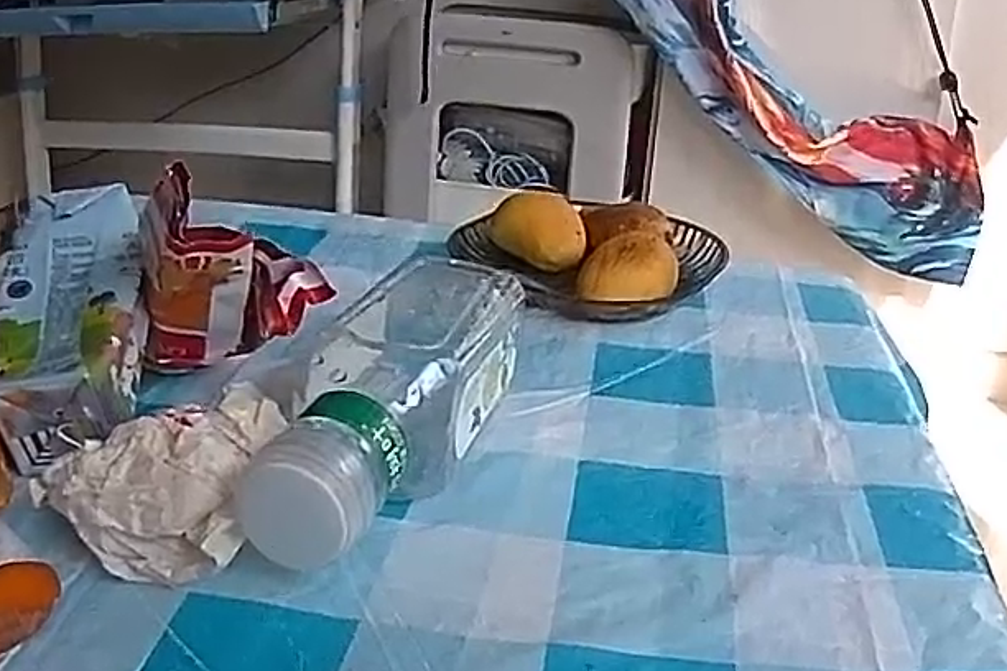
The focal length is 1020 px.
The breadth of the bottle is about 2.6 in.
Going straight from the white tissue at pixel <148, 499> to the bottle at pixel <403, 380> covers 3.7 in.
